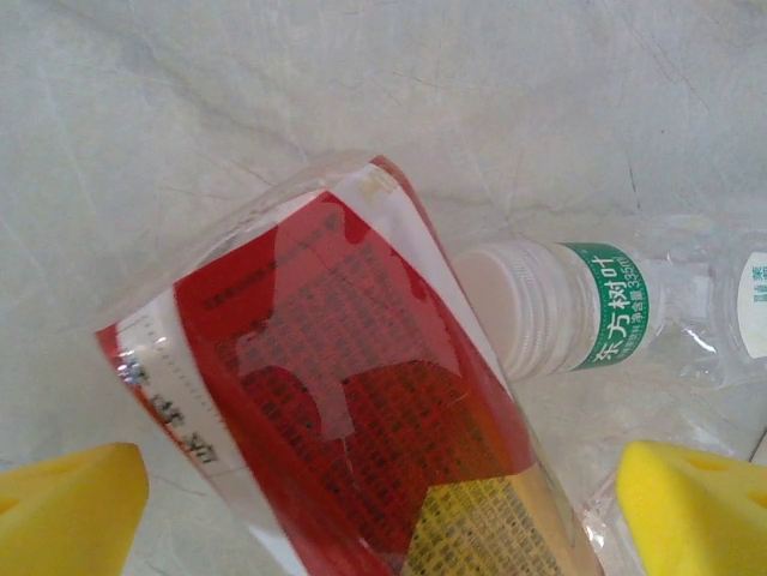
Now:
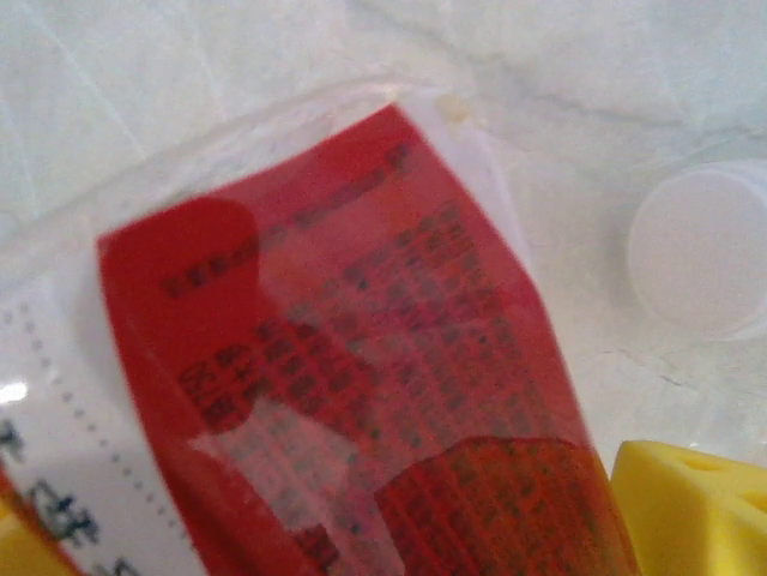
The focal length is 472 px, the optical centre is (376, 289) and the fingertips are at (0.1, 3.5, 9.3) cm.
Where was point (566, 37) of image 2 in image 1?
[391, 136]
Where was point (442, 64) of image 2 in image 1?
[283, 157]
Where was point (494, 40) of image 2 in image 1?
[328, 138]
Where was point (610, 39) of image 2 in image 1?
[428, 137]
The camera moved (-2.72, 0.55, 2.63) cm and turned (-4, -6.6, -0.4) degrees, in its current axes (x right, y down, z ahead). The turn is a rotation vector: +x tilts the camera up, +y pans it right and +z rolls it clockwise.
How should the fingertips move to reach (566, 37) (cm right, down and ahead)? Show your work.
Same point in image 1: (391, 136)
Lens distortion: small
Without the rotation = (391, 136) rotated by (4, 6.6, 0.4) degrees = (448, 97)
Shift in x = 448 - 566 = -118 px
Pixels from centre = 448 - 376 = 72 px
Depth = (focal length * move right - pixels from centre * move ahead) / shift = (472 * (-2.72) - 72 * 2.63) / (-118) = (-1283.84 - 189.36) / (-118) = -1473.2 / (-118) = 12.5 cm
Right of the camera = (x - centre x) * depth / focal length = (566 - 376) * 12.5 / 472 = 5.0 cm
Down from the camera = (y - centre y) * depth / focal length = (37 - 289) * 12.5 / 472 = -6.7 cm
Offset = (right, down, depth) - fingertips = (5.0, -6.7, 12.5) - (0.1, 3.5, 9.3) = (4.9, -10.2, 3.2) cm
Between the fingers? no
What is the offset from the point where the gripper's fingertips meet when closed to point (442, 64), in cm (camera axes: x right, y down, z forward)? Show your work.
Same point in image 1: (283, 157)
Lens distortion: small
Without the rotation = (283, 157) rotated by (4, 6.6, 0.4) degrees = (338, 123)
Shift in x = 338 - 442 = -104 px
Pixels from centre = 338 - 376 = -38 px
Depth = (focal length * move right - pixels from centre * move ahead) / shift = (472 * (-2.72) - (-38) * 2.63) / (-104) = (-1283.84 - (-99.94)) / (-104) = -1183.9 / (-104) = 11.4 cm
Right of the camera = (x - centre x) * depth / focal length = (442 - 376) * 11.4 / 472 = 1.6 cm
Down from the camera = (y - centre y) * depth / focal length = (64 - 289) * 11.4 / 472 = -5.4 cm
Offset = (right, down, depth) - fingertips = (1.6, -5.4, 11.4) - (0.1, 3.5, 9.3) = (1.5, -8.9, 2.1) cm
Between the fingers? no
